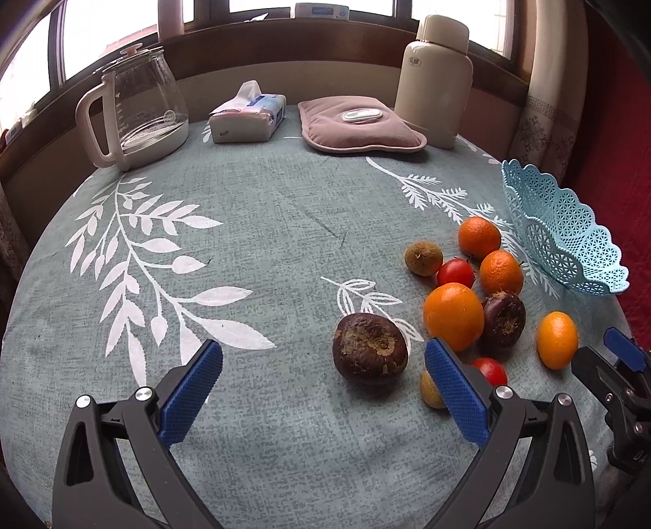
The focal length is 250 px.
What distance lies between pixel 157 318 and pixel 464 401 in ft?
0.590

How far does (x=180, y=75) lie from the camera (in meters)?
0.367

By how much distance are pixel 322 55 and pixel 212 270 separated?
1.830 ft

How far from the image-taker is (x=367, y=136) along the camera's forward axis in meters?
0.286

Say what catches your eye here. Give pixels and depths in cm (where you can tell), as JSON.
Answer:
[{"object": "cream thermos", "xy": [435, 77], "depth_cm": 27.5}, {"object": "dark purple fruit", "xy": [369, 348], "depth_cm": 11.7}, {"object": "glass kettle", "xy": [138, 109]}, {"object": "tissue pack", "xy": [246, 116], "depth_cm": 29.2}]

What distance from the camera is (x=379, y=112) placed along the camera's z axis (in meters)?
0.309

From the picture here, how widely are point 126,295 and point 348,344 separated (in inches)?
6.66

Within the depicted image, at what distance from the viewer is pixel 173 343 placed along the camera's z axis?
13.3cm

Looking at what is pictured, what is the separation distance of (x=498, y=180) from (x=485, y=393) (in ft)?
1.196

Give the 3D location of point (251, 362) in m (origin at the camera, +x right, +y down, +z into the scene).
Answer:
(-0.041, 0.053, 0.132)

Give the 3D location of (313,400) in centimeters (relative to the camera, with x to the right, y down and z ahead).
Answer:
(-0.5, 6.9, 12.0)

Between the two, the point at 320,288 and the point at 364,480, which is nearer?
the point at 364,480

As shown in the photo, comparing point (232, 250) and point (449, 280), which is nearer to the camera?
point (449, 280)

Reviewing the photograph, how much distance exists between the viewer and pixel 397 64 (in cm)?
46.1

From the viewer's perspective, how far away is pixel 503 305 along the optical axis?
0.129m

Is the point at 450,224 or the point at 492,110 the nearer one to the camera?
the point at 450,224

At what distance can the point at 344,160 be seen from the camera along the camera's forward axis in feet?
0.914

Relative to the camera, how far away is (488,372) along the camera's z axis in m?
0.107
